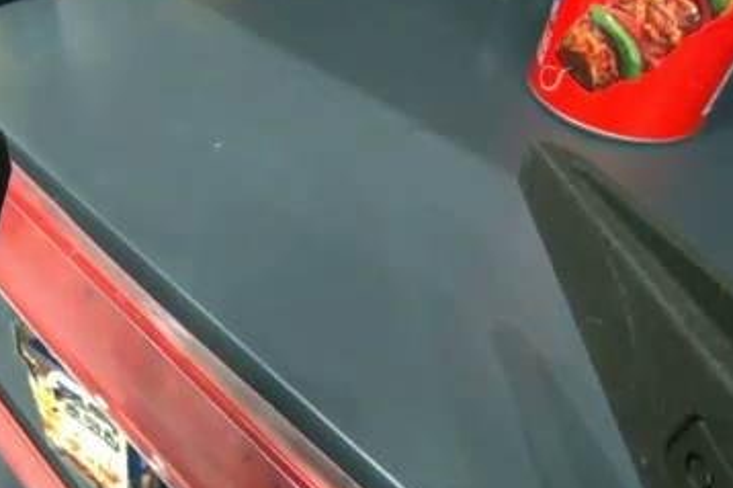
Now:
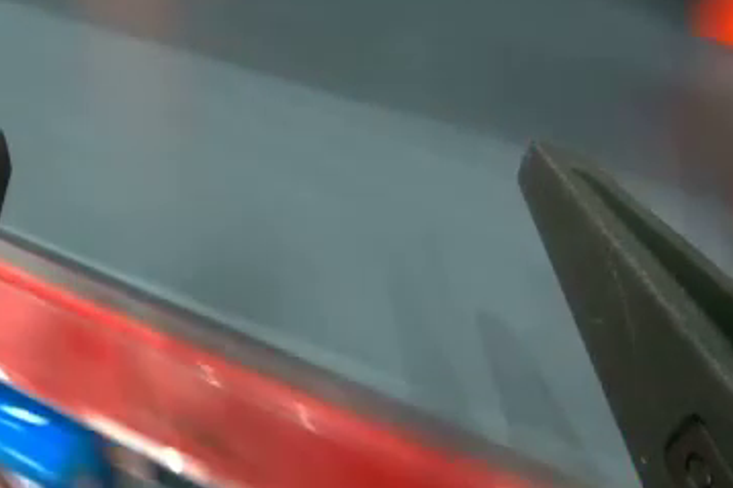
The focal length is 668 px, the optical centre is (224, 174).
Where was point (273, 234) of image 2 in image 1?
out of view
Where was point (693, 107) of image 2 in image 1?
out of view
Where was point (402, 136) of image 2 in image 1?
out of view
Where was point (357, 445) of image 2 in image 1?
out of view
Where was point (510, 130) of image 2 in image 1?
out of view
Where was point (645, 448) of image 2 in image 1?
on the gripper
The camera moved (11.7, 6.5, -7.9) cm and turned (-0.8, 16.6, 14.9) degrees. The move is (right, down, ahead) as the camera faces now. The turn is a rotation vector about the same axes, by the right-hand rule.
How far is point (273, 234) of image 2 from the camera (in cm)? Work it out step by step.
Same point in image 1: out of view, so can't triangulate
Estimated depth ≈ 22.0 cm
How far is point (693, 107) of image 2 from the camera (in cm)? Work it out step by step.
Same point in image 1: out of view, so can't triangulate
Estimated depth ≈ 27.8 cm
